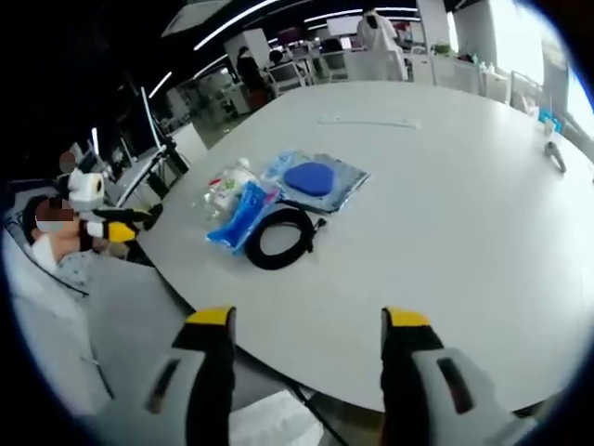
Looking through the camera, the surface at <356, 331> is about 18.7 centimeters away.
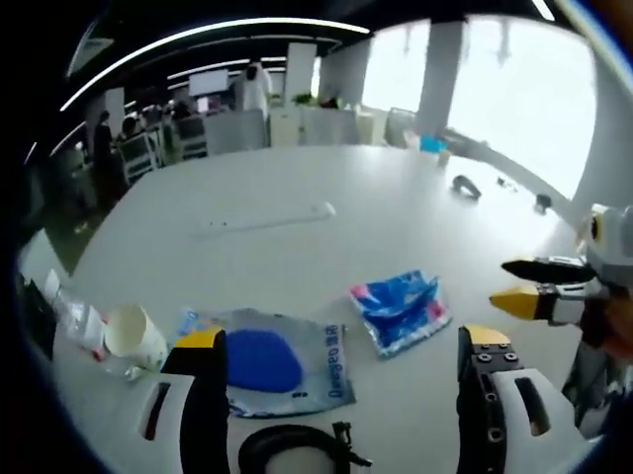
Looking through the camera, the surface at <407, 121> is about 154.0 centimeters away.
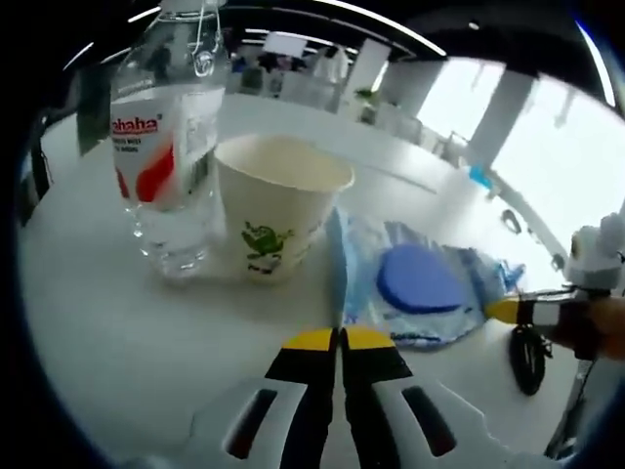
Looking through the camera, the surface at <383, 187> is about 32.6 centimeters away.
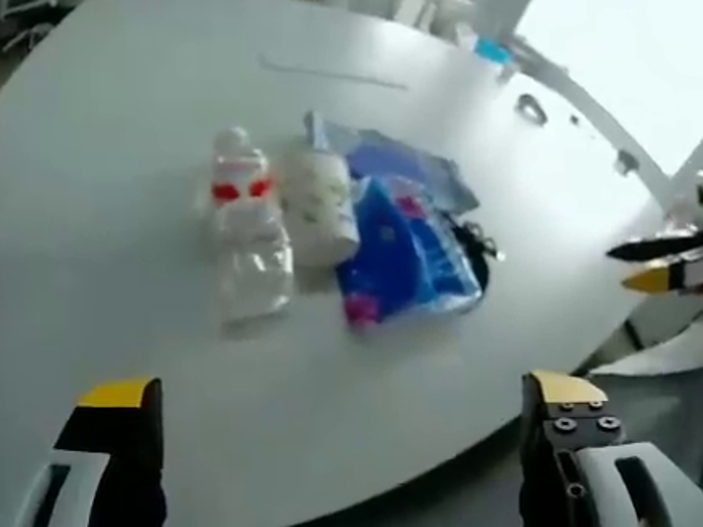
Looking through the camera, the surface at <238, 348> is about 22.2 centimeters away.
